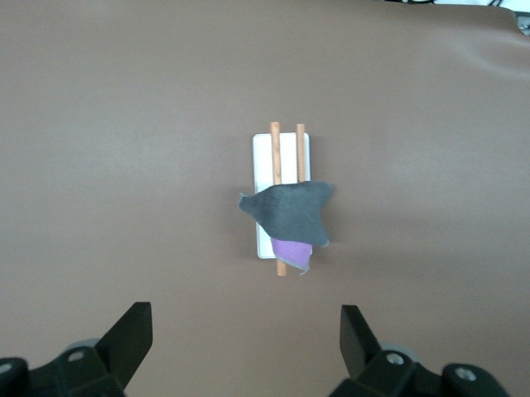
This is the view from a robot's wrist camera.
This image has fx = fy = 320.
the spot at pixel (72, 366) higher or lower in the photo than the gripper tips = lower
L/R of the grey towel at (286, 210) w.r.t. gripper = right
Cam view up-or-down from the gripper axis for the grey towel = up
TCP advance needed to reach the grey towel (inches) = 12.9
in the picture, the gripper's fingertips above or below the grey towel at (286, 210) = below
